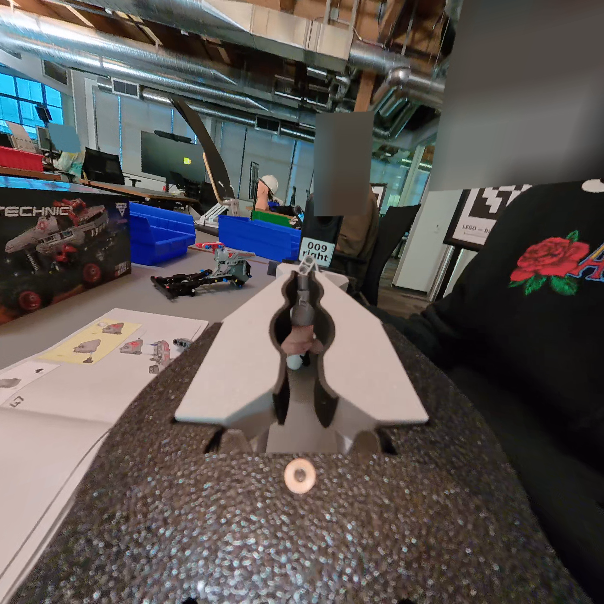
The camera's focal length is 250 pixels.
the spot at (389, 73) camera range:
290 centimetres
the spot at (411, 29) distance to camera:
321 centimetres
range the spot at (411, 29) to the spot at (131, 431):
491 centimetres
